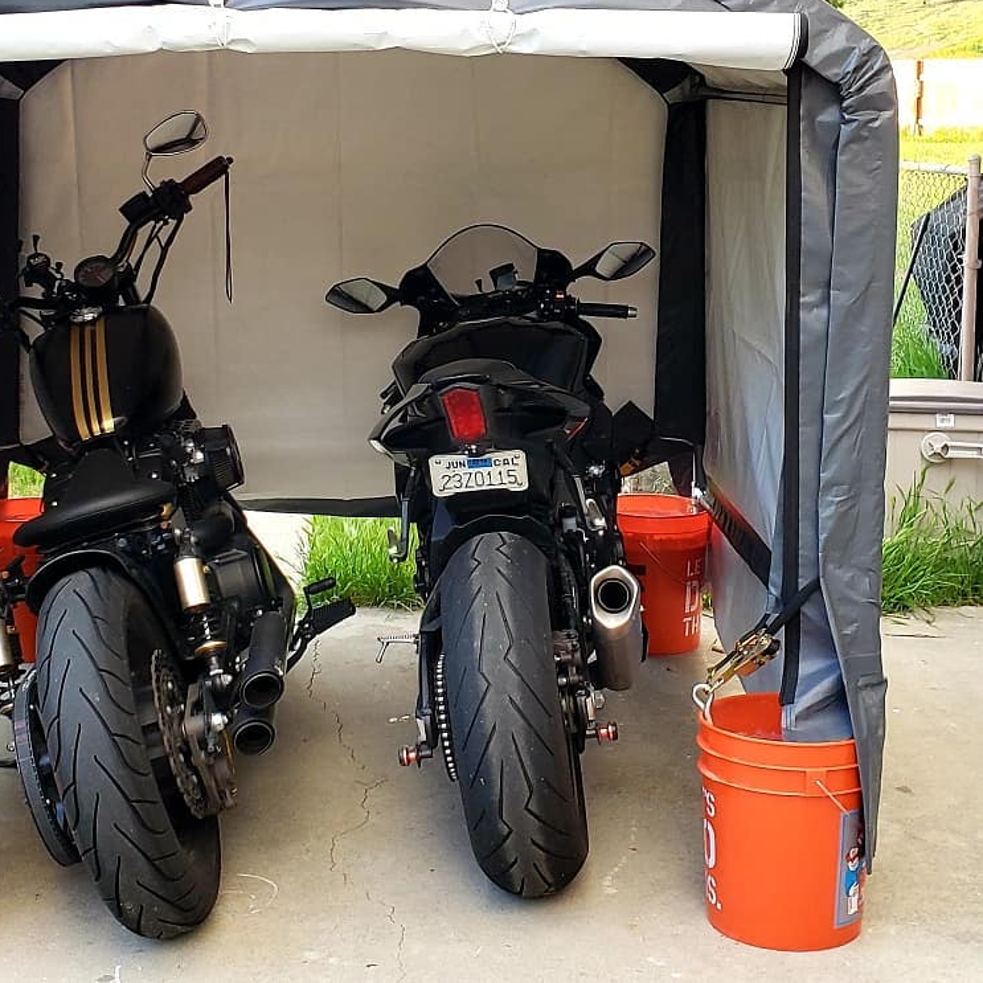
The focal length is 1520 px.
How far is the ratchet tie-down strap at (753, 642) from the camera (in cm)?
312.5
